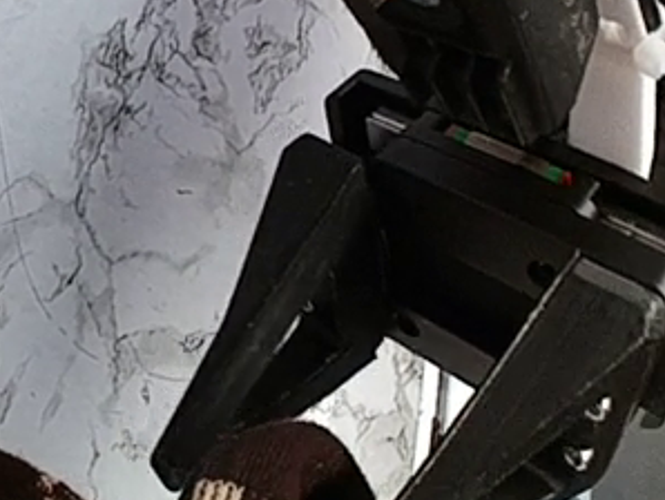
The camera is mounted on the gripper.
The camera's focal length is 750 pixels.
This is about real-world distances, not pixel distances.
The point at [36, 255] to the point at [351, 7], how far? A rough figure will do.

28 cm

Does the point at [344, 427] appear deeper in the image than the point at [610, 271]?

yes

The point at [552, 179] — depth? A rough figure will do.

15 cm

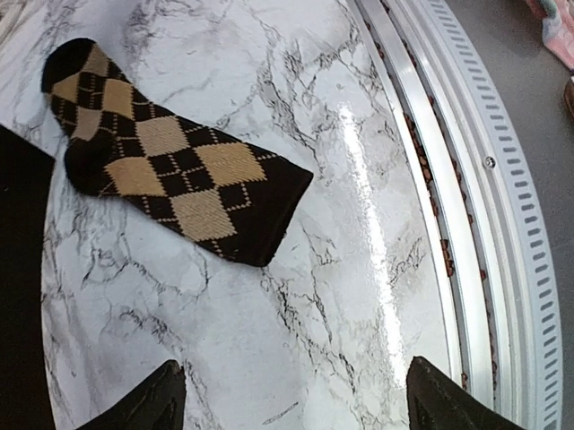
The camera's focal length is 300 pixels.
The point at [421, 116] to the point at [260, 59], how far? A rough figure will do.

14 cm

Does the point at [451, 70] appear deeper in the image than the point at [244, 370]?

yes

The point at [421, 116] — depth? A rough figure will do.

22 cm

